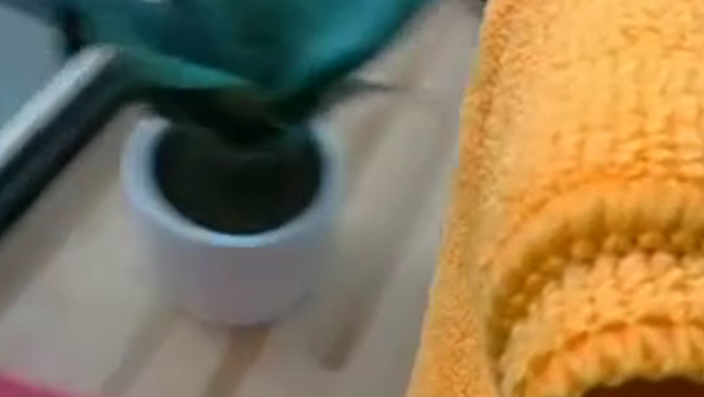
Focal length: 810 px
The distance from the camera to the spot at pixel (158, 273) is 430 millimeters.
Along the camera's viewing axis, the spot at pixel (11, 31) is 1812 millimeters out.
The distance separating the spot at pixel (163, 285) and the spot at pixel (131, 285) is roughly 19 millimeters.
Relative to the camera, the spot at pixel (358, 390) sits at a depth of 422 millimeters.
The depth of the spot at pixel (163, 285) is 441 millimeters.
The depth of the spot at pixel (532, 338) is 62 millimeters.
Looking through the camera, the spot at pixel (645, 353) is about 56 millimeters away.
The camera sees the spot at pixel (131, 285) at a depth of 448 millimeters.
